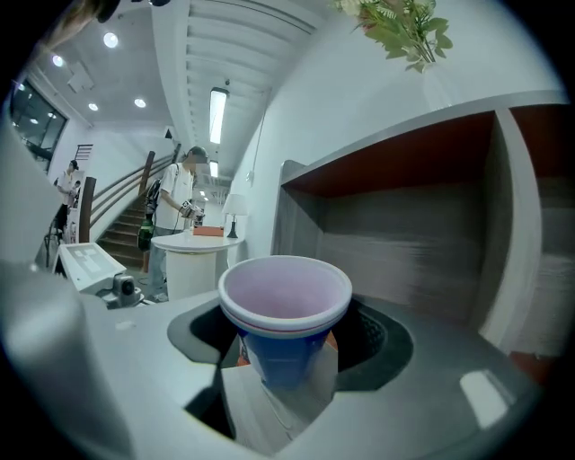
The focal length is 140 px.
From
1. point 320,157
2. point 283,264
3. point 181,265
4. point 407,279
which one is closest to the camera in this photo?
point 283,264

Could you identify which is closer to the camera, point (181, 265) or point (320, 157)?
point (320, 157)

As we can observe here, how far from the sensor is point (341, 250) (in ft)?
0.902

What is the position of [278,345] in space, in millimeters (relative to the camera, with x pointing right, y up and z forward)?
(-6, -68, 64)

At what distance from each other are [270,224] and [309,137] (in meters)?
0.431

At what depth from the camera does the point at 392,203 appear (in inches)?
7.47

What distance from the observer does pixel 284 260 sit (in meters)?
0.111

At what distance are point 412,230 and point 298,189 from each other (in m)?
0.220

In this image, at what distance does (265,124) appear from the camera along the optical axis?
1.110 m

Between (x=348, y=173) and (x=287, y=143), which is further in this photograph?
(x=287, y=143)

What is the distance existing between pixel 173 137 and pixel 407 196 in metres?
5.467

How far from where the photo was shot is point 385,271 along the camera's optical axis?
18.7cm

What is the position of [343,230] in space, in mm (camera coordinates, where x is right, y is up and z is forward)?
(119, -7, 277)

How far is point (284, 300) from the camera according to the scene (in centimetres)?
11.3

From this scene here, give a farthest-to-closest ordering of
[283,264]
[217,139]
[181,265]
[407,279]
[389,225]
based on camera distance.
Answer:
[217,139], [181,265], [389,225], [407,279], [283,264]

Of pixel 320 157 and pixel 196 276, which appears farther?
pixel 196 276

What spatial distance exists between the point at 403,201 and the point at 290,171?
22.1 centimetres

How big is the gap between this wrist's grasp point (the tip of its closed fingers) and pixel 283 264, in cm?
2.3

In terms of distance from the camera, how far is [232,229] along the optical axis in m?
1.096

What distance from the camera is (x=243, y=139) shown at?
91.88 inches

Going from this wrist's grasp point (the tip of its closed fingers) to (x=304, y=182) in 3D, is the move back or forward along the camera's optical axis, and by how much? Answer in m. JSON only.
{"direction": "forward", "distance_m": 0.134}

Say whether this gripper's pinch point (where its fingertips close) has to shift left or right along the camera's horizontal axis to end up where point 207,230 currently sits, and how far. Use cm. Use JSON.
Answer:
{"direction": "left", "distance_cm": 64.0}

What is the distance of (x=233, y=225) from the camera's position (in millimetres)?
1101

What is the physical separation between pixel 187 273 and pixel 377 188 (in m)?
0.862

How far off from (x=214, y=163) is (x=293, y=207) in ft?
12.204

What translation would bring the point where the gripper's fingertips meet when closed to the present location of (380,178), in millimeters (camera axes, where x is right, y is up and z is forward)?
(139, 123, 59)

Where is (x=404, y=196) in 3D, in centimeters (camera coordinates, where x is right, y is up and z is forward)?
(18.3, 4.9, 17.2)
